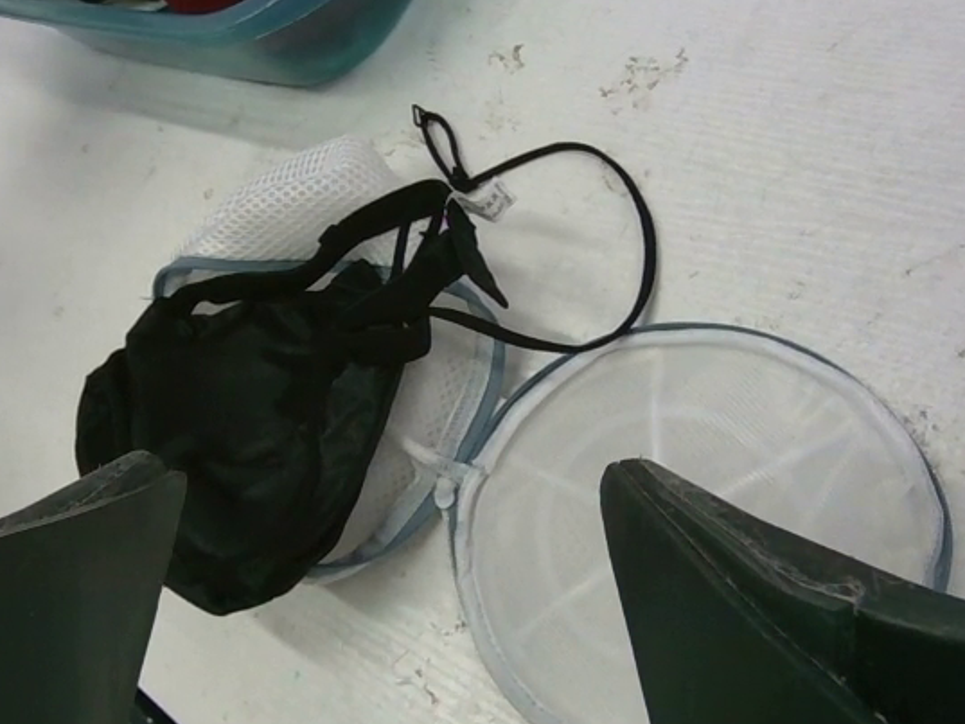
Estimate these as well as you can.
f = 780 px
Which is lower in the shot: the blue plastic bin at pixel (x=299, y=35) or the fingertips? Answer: The fingertips
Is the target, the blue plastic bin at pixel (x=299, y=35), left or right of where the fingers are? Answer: Left
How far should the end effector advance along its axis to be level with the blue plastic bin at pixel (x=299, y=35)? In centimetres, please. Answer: Around 29 centimetres
